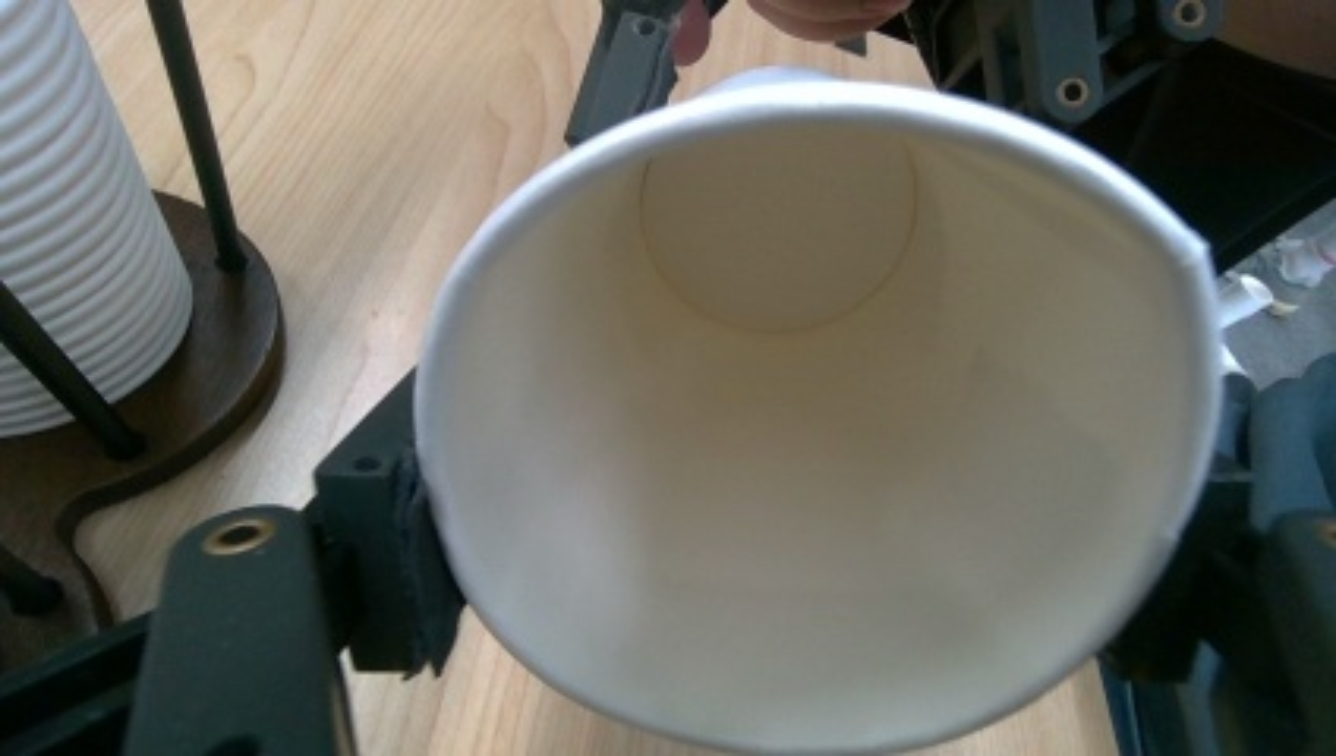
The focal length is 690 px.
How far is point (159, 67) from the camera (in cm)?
25.9
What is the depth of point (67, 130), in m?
0.134
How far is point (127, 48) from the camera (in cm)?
26.0
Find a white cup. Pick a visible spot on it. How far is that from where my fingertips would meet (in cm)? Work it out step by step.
Where the fingertips would meet: at (729, 390), depth ≈ 11.2 cm
White cup: at (817, 389), depth ≈ 11.0 cm
Forward = object depth - fingertip depth = 11.0 - 11.2 = -0.2 cm
Right of the fingertips ≈ 1.4 cm
Down from the fingertips ≈ 0.0 cm
Distance = √(forward² + right² + down²) = √((-0.2)² + 1.4² + 0.0²) = 1.4 cm
